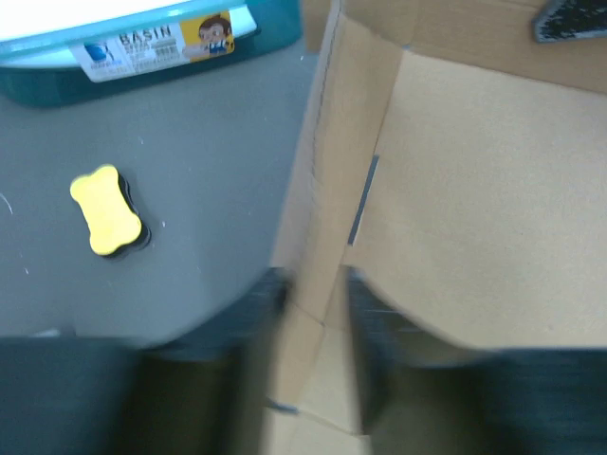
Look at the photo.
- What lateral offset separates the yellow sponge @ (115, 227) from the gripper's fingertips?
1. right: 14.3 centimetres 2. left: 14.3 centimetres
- 2
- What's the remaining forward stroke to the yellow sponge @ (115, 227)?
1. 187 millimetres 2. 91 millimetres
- 2
